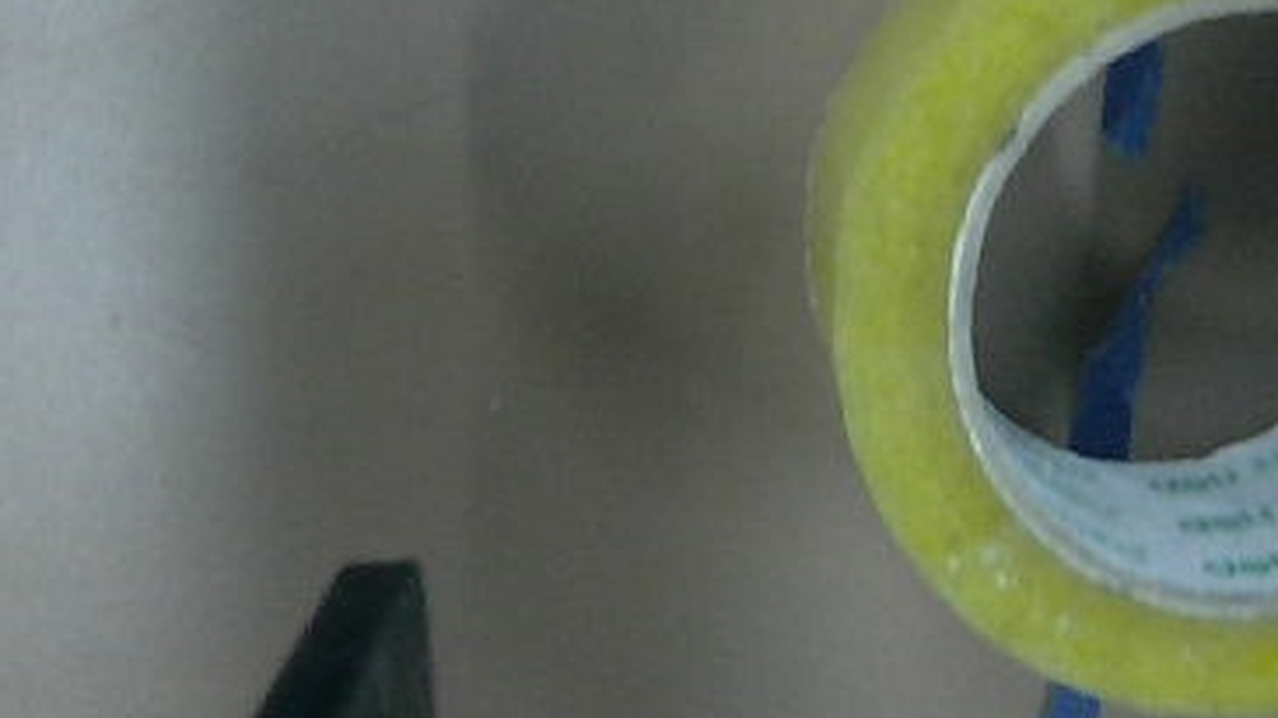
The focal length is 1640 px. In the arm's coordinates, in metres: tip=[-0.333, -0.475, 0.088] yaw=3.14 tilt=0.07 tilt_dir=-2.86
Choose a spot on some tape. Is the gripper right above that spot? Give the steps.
Tape: pixel (1241, 579)
Where the gripper would land: (877, 462)
Offset right in the picture ~ 0.051 m
Offset up in the picture ~ -0.025 m
Picture right, in the arm's axes = (cos(yaw), sin(yaw)) = (cos(3.14), sin(3.14)) = (-1.000, 0.002)
Picture up, in the arm's axes = (-sin(yaw), cos(yaw)) = (-0.002, -1.000)
Move = offset right * picture right + offset up * picture up = 0.051 * (-1.000, 0.002) + (-0.025) * (-0.002, -1.000) = (-0.051, 0.025) m
Target = tip + move = (-0.333, -0.475) + (-0.051, 0.025) = (-0.384, -0.450) m
Distance to move = sqrt((-0.051)**2 + 0.025**2) = 0.057 m
Lined up (within 0.02 m)? 0.057 >= 0.02, so no
